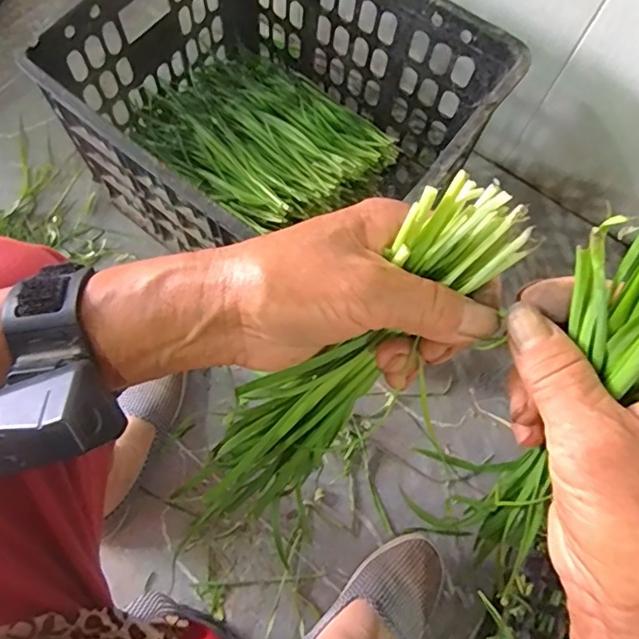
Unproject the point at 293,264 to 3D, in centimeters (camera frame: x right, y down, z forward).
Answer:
(-1.0, -2.1, 20.3)

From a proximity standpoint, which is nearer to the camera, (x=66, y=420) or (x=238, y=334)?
(x=66, y=420)

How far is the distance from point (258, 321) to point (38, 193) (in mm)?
710

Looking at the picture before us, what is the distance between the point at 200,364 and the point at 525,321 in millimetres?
133

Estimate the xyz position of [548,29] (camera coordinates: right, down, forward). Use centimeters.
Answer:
(25.9, -33.0, 62.8)

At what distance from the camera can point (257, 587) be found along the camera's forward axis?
63.5cm

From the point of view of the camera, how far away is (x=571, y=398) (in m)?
0.194

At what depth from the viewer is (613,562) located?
7.05 inches

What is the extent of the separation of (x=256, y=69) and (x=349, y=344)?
719 millimetres

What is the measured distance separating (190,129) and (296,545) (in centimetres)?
54.9

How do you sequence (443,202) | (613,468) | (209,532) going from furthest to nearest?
(209,532), (443,202), (613,468)

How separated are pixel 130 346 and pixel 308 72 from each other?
699 millimetres

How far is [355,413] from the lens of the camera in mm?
701

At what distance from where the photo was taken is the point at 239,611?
0.629 meters

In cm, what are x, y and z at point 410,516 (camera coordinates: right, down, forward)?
(10.5, 23.1, 67.0)

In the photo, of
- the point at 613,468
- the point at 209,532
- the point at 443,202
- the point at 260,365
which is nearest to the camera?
the point at 613,468

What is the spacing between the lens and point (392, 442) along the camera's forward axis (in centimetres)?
69.1

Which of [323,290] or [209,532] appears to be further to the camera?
[209,532]

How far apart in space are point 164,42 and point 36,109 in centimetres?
26.7

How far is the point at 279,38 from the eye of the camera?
0.793 metres

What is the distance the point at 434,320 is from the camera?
8.36 inches

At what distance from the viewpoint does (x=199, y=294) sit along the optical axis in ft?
0.703
